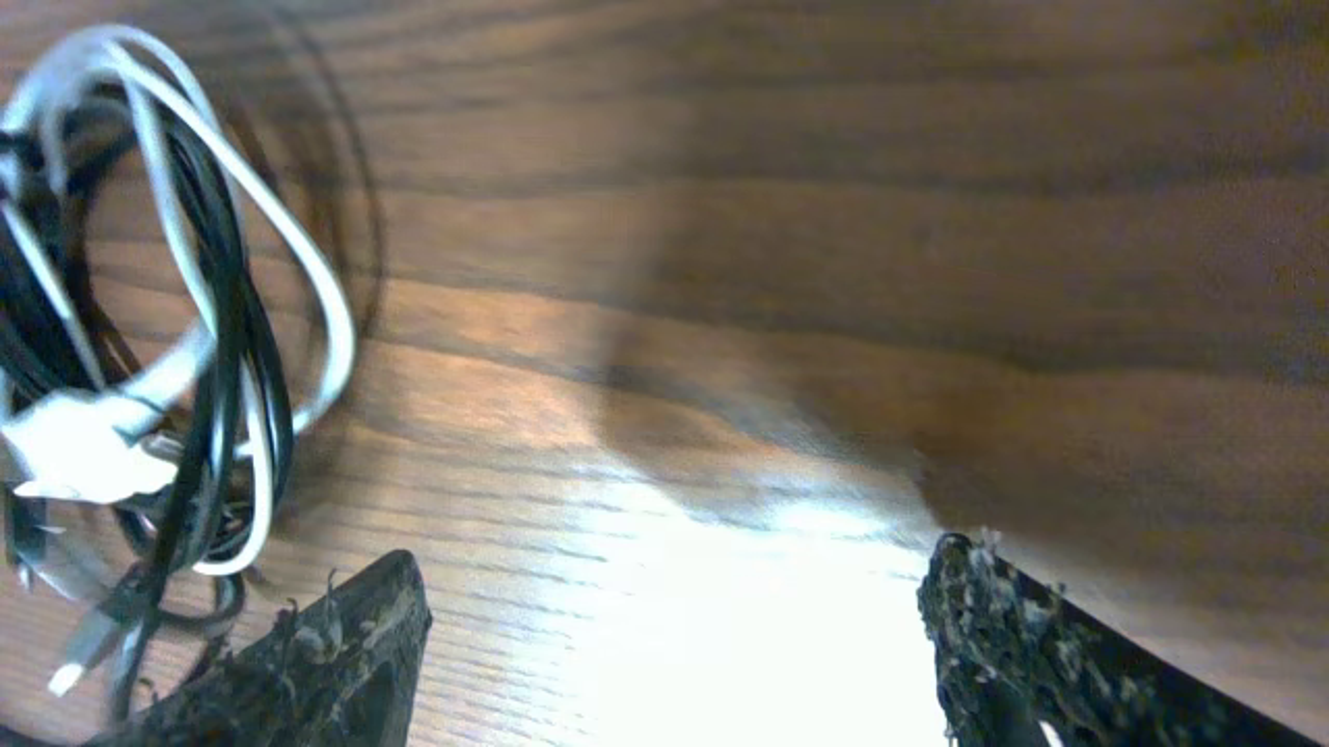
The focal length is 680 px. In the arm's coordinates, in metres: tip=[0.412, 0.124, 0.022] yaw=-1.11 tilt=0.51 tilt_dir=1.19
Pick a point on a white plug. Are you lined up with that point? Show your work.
White plug: at (77, 451)
Going straight down, the gripper lands at: (717, 551)
Gap right in the image ~ -0.146 m
Gap up in the image ~ 0.012 m
Image right, in the arm's axes = (cos(yaw), sin(yaw)) = (cos(-1.11), sin(-1.11)) = (0.445, -0.896)
Image up, in the arm's axes = (-sin(yaw), cos(yaw)) = (0.896, 0.445)
Move = gap right * image right + gap up * image up = -0.146 * (0.445, -0.896) + 0.012 * (0.896, 0.445) = (-0.054, 0.136) m
Goal = tip + move = (0.412, 0.124) + (-0.054, 0.136) = (0.358, 0.260) m
Length of the move = sqrt((-0.054)**2 + 0.136**2) = 0.146 m
Lined up (within 0.02 m)? 0.146 >= 0.02, so no
